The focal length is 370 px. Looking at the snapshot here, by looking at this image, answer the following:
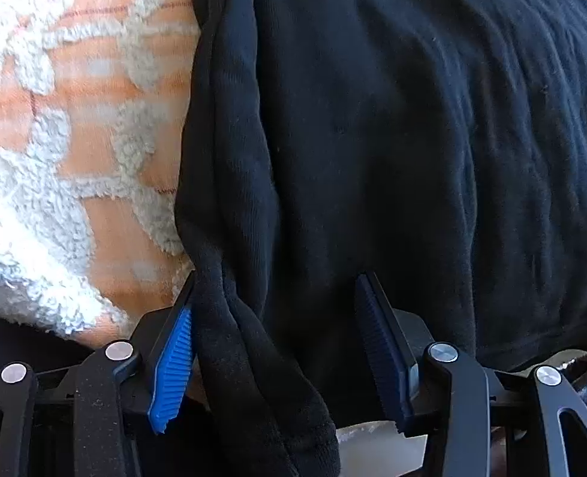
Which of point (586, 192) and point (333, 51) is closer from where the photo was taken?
point (333, 51)

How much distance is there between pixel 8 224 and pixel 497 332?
0.602 feet

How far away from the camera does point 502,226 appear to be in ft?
0.441

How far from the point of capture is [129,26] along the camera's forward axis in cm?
11.4

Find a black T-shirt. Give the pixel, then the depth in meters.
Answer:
[448, 98], 0.119 meters

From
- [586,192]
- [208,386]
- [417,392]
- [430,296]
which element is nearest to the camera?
[417,392]

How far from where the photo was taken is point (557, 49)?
14.6 centimetres

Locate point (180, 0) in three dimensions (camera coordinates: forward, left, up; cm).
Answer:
(11.9, 4.5, 9.3)

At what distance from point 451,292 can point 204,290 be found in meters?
0.081

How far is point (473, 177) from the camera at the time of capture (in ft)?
0.422

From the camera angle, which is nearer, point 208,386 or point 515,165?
point 208,386

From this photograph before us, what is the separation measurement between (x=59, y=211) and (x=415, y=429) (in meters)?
0.122

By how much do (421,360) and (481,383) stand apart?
0.016 metres

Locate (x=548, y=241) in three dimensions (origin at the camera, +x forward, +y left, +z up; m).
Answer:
(0.140, -0.116, -0.005)

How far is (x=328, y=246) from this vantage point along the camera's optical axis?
112 mm

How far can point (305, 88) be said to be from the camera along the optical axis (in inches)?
4.31

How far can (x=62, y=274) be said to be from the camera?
9.4cm

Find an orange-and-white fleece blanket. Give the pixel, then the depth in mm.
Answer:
(53, 122), 106 mm

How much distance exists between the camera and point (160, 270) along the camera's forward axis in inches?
4.49
